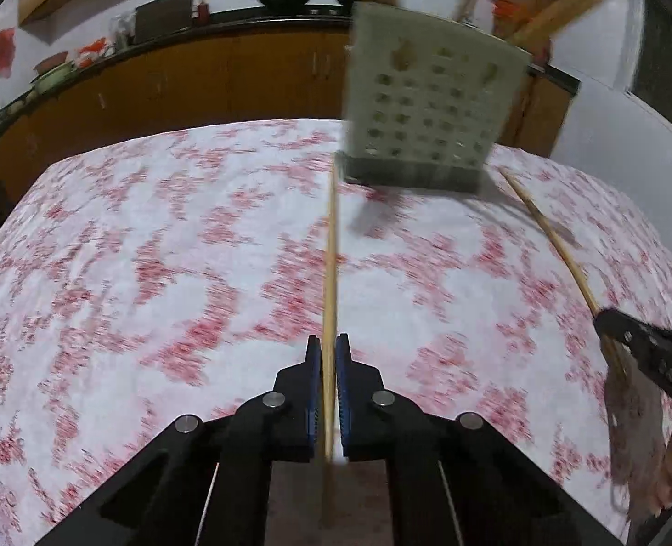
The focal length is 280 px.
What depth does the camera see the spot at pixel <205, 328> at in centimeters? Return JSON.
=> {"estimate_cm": 13.3}
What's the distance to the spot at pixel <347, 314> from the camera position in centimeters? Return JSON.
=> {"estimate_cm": 14.6}
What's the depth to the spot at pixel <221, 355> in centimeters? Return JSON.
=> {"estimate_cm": 12.5}
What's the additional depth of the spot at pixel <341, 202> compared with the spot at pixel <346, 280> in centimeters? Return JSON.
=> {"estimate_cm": 4.5}
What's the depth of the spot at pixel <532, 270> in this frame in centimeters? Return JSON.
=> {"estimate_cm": 17.9}
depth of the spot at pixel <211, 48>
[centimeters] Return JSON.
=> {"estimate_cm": 86.6}
